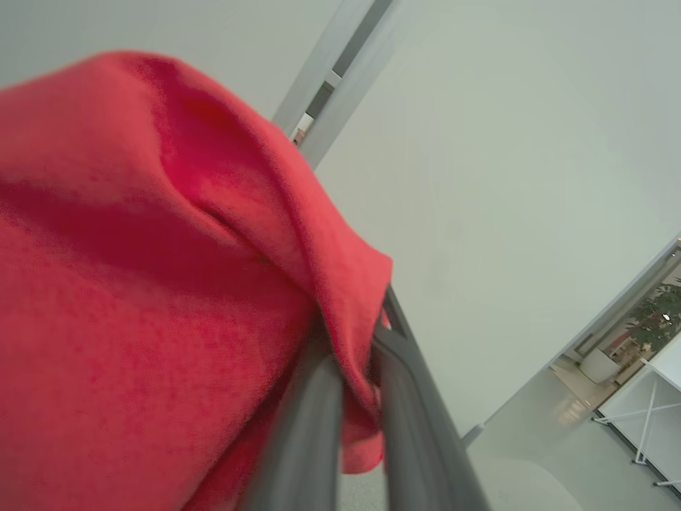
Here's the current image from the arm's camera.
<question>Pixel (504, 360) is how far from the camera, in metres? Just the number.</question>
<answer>0.975</answer>
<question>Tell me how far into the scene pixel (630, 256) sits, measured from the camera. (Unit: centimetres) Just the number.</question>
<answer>90.6</answer>
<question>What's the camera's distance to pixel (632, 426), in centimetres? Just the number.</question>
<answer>294.1</answer>
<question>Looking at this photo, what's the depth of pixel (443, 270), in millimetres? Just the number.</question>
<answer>710</answer>
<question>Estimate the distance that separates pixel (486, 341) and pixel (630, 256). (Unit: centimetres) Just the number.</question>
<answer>46.2</answer>
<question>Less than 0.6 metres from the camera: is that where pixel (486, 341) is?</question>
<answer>No.</answer>
